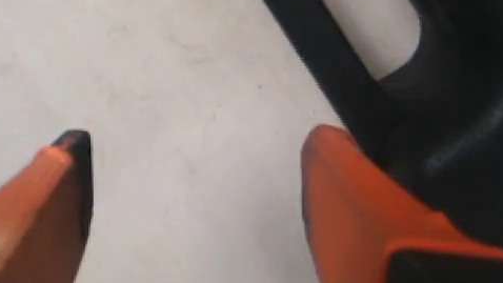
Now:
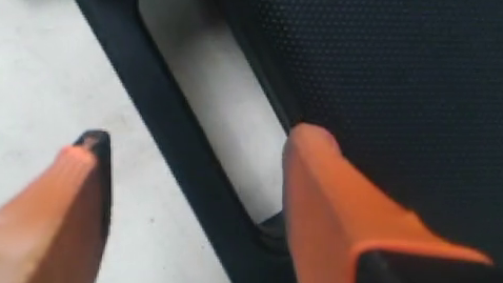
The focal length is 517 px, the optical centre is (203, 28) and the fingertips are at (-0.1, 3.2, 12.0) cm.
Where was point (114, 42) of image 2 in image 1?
out of view
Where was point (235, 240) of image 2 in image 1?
[353, 90]
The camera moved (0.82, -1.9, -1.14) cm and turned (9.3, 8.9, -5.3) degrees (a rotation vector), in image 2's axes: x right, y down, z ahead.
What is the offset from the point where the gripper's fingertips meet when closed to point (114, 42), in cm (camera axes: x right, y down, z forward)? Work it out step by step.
In image 1: out of view, so can't triangulate
Depth ≈ 13.8 cm
Right of the camera = (x - centre x) * depth / focal length = (114 - 203) * 13.8 / 517 = -2.4 cm
Down from the camera = (y - centre y) * depth / focal length = (42 - 28) * 13.8 / 517 = 0.4 cm
Offset = (right, down, depth) - fingertips = (-2.4, 0.4, 13.8) - (-0.1, 3.2, 12.0) = (-2.3, -2.8, 1.8) cm
Would closing now pinch that exact spot? no
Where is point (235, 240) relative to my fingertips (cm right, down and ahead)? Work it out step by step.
In image 1: (353, 90)
Lens distortion: small
With the camera's turn undone = (353, 90) rotated by (-9.3, -8.9, 5.3) degrees = (262, 184)
Shift in y = 184 - 240 = -56 px
Pixels from centre = 184 - 28 = 156 px
Depth = (focal length * move down - pixels from centre * move ahead) / shift = (517 * (-1.9) - 156 * (-1.14)) / (-56) = (-982.3 - (-177.84)) / (-56) = -804.46 / (-56) = 14.4 cm
Right of the camera = (x - centre x) * depth / focal length = (235 - 203) * 14.4 / 517 = 0.9 cm
Down from the camera = (y - centre y) * depth / focal length = (240 - 28) * 14.4 / 517 = 5.9 cm
Offset = (right, down, depth) - fingertips = (0.9, 5.9, 14.4) - (-0.1, 3.2, 12.0) = (1.0, 2.7, 2.4) cm
Would closing now pinch that exact spot? no
